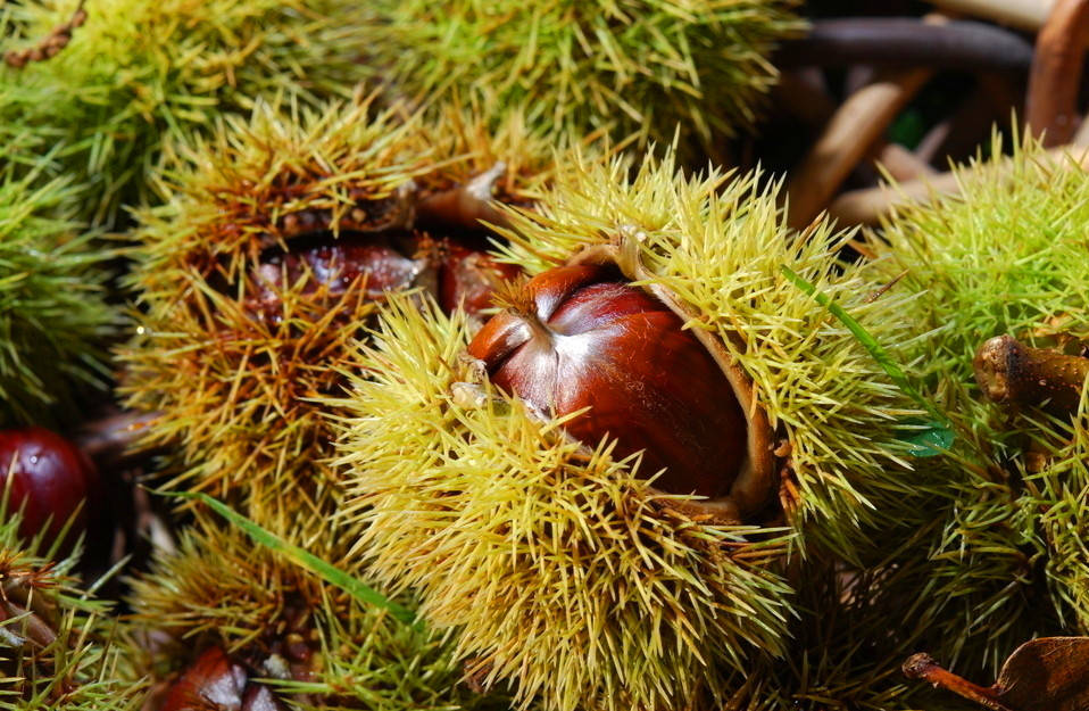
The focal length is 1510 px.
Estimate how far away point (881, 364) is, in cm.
15.0
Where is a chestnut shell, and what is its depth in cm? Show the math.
Pixel: (634, 381)
Opposite edges: (523, 295), (773, 486)
Apparent size = √((773 - 523)² + (486 - 295)²) = 315 px
True size ≈ 3.1 cm
Distance = focal length · true size / apparent size = 1510 · 3.1 / 315 = 14.9 cm
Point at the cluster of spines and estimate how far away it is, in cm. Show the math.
Pixel: (308, 332)
Opposite edges: (182, 476), (390, 110)
Apparent size = √((390 - 182)² + (476 - 110)²) = 421 px
True size ≈ 5.0 cm
Distance = focal length · true size / apparent size = 1510 · 5.0 / 421 = 17.9 cm
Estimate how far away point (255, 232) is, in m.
0.179
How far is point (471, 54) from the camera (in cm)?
20.4
